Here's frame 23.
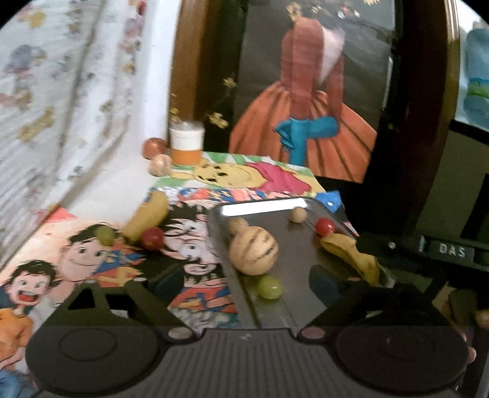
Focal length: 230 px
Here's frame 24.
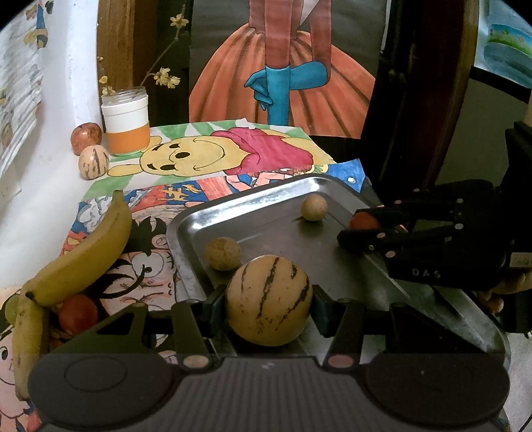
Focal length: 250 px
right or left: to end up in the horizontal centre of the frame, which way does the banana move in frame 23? left
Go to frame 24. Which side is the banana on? left
